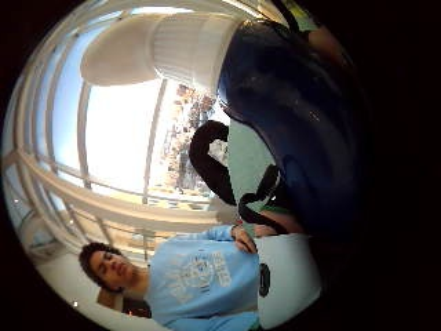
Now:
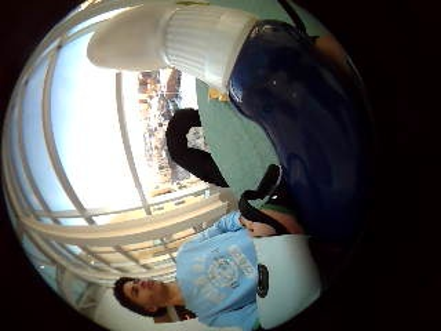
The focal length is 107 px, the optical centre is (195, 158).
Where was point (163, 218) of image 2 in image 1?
[154, 212]
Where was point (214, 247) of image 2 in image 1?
[199, 247]
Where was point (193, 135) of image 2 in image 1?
[216, 147]
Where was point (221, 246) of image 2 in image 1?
[206, 248]
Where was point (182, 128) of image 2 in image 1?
[207, 137]
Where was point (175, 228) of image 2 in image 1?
[162, 225]
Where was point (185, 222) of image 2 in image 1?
[173, 224]
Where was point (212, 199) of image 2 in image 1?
[208, 214]
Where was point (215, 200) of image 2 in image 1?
[210, 216]
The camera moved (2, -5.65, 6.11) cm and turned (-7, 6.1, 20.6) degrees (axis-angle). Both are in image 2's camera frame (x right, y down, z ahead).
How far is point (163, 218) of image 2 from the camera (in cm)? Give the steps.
In image 1: (154, 212)
Lens distortion: too large to triangulate
Depth by eye ≈ 136.1 cm
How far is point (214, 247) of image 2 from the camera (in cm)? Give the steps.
In image 1: (199, 247)
Lens distortion: too large to triangulate
Depth by eye ≈ 35.8 cm
